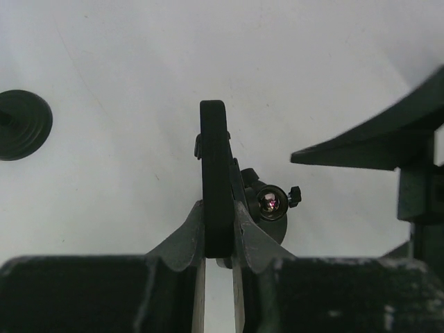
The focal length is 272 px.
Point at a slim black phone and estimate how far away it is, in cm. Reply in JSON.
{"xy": [214, 153], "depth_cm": 12.4}
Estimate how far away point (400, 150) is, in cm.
17.0
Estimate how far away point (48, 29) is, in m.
0.467
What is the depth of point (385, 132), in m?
0.156
